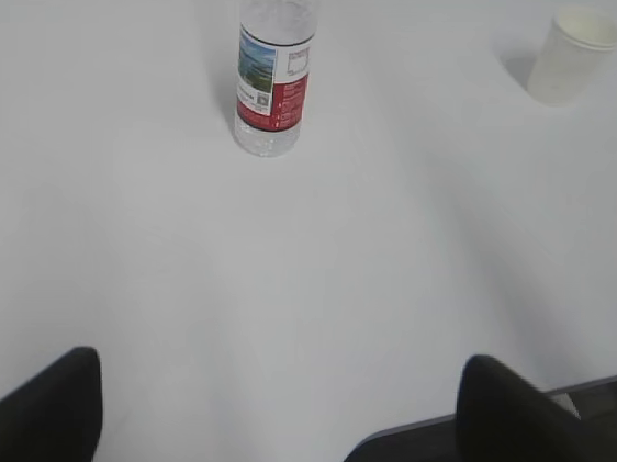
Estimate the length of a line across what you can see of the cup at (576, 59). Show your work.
Actual size ≈ 5.8 cm
Edges: (544, 43), (595, 69)
Apparent size = √((595 - 544)² + (69 - 43)²) = 57 px
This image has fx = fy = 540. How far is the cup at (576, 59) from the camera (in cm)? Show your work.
Distance = focal length × actual size / apparent size = 540 × 5.8 / 57 = 54.9 cm
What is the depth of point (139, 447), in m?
0.336
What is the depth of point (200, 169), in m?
0.489
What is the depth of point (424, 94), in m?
0.594
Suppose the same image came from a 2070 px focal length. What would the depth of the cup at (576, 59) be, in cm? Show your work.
Distance = focal length × actual size / apparent size = 2070 × 5.8 / 57 = 210.6 cm
